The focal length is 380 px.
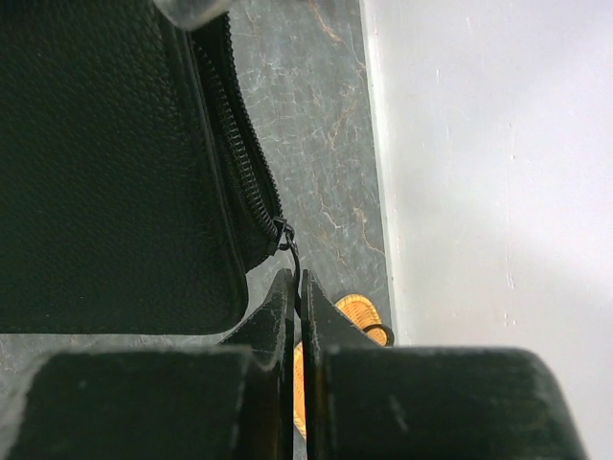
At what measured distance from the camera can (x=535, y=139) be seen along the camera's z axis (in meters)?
0.477

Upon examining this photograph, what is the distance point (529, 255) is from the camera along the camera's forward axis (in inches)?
19.84

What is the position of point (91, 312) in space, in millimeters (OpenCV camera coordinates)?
(-77, 30, 135)

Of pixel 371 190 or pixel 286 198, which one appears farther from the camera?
pixel 371 190

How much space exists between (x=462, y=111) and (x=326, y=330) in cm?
53.7

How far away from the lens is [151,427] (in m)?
0.031

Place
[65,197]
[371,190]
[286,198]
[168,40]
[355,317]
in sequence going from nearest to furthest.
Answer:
[168,40], [65,197], [286,198], [355,317], [371,190]

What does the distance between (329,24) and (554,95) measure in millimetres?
317

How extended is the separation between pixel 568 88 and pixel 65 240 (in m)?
0.537

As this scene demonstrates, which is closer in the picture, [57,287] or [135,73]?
[135,73]

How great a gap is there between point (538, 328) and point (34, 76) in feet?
1.951

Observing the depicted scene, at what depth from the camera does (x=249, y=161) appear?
0.388 feet

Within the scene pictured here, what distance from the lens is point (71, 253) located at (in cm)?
12.6

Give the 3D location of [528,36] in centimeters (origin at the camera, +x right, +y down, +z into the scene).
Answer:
(28.0, -24.3, 46.4)

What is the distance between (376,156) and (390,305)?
0.253 m

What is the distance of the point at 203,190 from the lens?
0.372 ft

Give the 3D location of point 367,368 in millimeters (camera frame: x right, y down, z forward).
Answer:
(6, 12, 34)

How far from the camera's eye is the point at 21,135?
110mm

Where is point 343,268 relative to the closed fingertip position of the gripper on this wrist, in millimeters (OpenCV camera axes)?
(60, 36, 417)

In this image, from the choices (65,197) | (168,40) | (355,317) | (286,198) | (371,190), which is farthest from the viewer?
(371,190)

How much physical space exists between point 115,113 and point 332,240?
0.458 m

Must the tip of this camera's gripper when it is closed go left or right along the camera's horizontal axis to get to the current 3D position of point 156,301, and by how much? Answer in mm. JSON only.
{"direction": "left", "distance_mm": 50}

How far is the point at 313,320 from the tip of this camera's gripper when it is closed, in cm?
5.3

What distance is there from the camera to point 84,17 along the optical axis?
0.319 feet

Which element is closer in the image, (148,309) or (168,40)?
(168,40)

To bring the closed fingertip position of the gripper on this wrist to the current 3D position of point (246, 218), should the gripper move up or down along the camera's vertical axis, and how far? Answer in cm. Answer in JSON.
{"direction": "up", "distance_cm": 2.5}

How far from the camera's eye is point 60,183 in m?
0.116
